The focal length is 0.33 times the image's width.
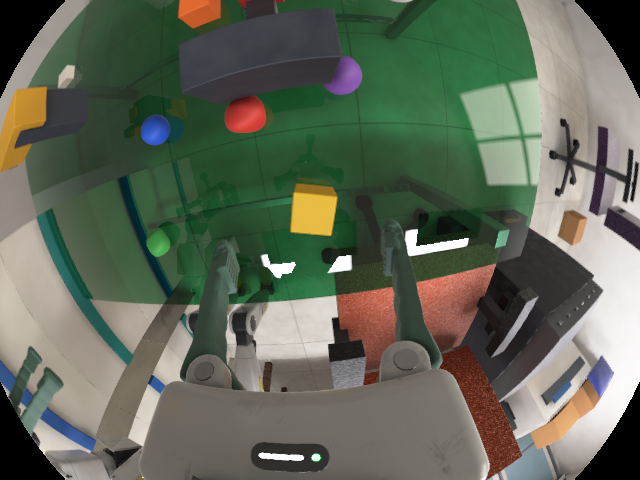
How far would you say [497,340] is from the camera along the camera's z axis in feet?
1.657

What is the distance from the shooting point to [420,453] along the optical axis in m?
0.026

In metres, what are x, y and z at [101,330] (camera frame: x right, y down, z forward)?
(-0.876, 0.363, 0.457)

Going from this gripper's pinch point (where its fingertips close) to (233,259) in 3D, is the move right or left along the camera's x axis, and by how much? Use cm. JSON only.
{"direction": "left", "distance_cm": 6.2}

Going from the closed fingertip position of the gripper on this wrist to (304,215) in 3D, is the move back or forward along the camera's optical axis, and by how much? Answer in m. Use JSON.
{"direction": "forward", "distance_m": 0.090}

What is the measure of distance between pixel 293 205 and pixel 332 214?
0.051 meters

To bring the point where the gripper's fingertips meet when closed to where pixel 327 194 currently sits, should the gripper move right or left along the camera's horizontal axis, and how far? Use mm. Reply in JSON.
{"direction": "right", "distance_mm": 21}

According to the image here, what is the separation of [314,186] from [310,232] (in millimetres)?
68

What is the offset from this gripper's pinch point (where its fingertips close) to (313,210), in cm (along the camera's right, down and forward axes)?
(0.3, -4.2, 8.7)

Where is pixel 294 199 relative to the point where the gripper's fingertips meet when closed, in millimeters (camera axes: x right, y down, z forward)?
(-20, -55, 80)

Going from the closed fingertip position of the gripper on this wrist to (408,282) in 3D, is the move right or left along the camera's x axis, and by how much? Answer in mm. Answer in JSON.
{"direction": "right", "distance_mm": 58}

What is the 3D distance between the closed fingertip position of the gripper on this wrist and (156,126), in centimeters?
28.0

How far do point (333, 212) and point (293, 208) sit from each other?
0.051m

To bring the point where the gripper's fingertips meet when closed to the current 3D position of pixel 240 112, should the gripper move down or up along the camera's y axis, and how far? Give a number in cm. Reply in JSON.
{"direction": "up", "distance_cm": 15.5}

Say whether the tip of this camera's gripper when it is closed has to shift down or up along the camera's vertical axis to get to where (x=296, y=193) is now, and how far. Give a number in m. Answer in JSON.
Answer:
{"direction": "up", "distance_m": 0.062}

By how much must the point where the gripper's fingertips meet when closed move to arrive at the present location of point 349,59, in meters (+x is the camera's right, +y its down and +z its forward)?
(0.046, -0.219, 0.007)

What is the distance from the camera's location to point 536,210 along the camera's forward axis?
3.669ft

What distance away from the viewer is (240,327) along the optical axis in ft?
2.317

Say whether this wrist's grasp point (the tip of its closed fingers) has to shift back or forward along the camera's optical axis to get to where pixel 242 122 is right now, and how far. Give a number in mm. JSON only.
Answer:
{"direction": "forward", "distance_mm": 35}

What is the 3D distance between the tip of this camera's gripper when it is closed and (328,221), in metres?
0.102
